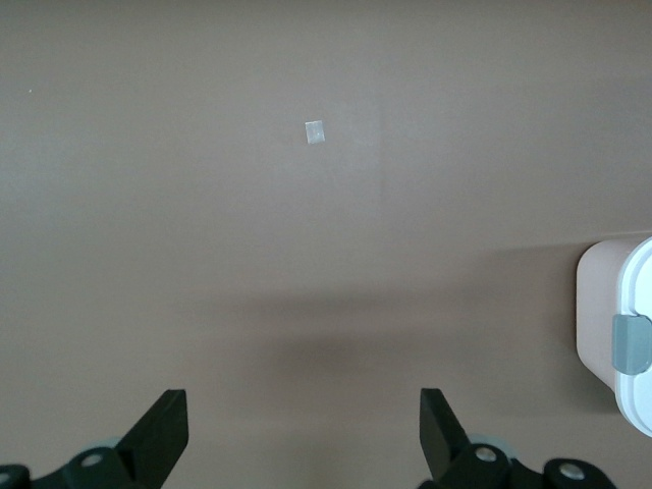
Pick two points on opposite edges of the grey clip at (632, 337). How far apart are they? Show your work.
True span ≈ 6.4 cm
Endpoints: (632, 316), (632, 374)
Span in pixels = 374 - 316 = 58 px
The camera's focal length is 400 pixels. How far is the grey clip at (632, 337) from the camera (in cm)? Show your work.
Depth = focal length × true span / span in pixels = 400 × 6.4 / 58 = 44.1 cm
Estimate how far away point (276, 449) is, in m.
0.628
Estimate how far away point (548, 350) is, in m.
0.581
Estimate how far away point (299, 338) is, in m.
0.597
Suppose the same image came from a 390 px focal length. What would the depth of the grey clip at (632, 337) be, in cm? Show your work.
Depth = focal length × true span / span in pixels = 390 × 6.4 / 58 = 43.0 cm
